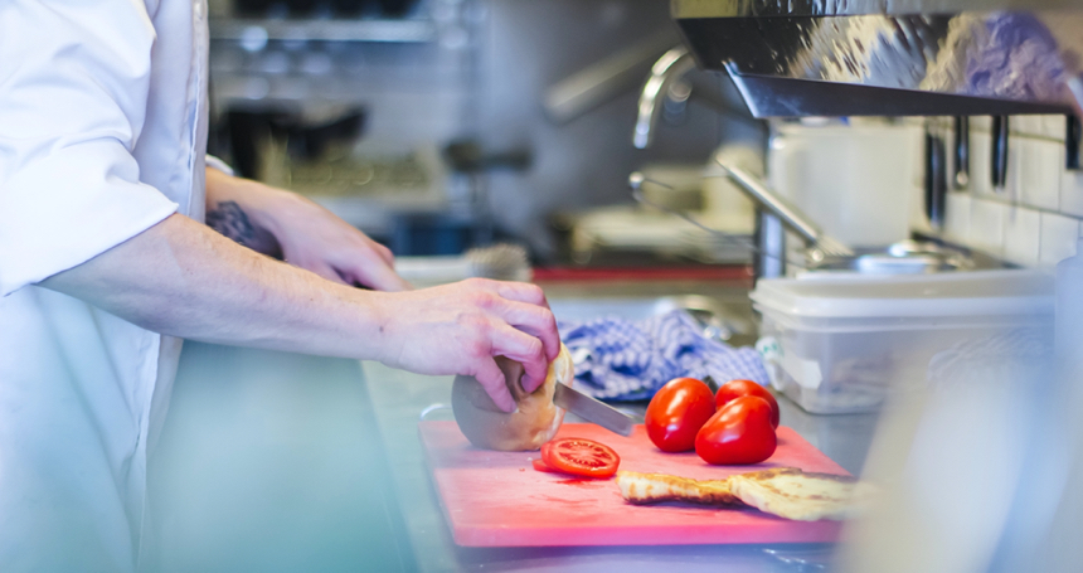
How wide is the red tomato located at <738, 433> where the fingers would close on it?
Looks like 0.06 m.
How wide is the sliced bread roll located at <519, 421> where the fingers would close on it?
Looks like 0.11 m.
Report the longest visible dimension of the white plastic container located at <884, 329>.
About 0.31 m, I think.
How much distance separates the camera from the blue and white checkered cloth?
That's 1.75 m.
